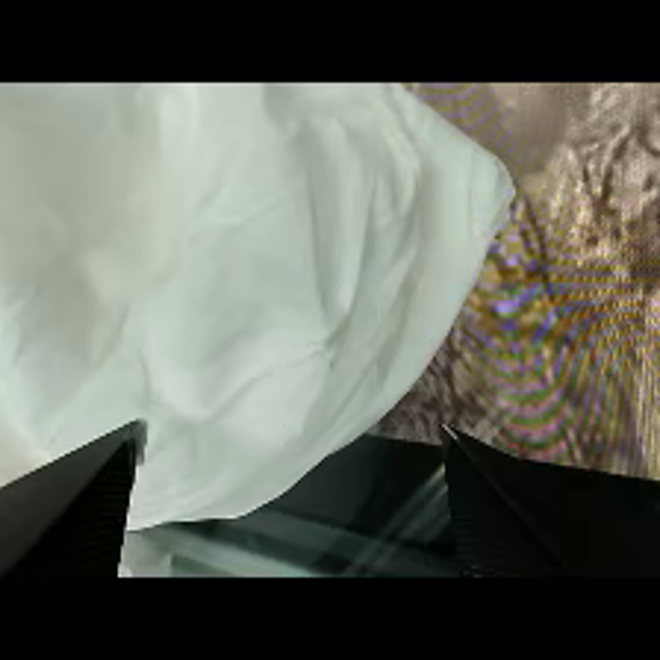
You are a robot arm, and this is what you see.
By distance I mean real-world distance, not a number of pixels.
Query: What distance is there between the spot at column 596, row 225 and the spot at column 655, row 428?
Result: The spot at column 655, row 428 lies at a distance from the spot at column 596, row 225 of about 53 millimeters.
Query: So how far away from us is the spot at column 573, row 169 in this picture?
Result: Along the camera's viewing axis, the spot at column 573, row 169 is 162 millimeters out.
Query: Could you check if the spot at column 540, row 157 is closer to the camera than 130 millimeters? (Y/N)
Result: N
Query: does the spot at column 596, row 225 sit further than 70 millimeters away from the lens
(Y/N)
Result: Y
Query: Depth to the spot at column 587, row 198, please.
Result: The spot at column 587, row 198 has a depth from the camera of 162 millimeters.
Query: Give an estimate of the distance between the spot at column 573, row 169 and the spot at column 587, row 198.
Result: The spot at column 573, row 169 and the spot at column 587, row 198 are 8 millimeters apart.
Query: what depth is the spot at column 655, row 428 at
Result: Measured from the camera, the spot at column 655, row 428 is 169 millimeters away.
